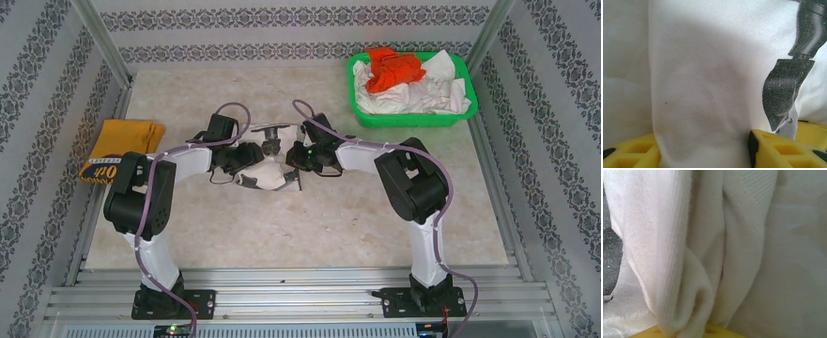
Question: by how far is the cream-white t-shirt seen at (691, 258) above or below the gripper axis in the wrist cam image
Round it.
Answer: 4 cm up

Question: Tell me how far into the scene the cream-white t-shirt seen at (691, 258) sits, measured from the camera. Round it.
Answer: Around 7 cm

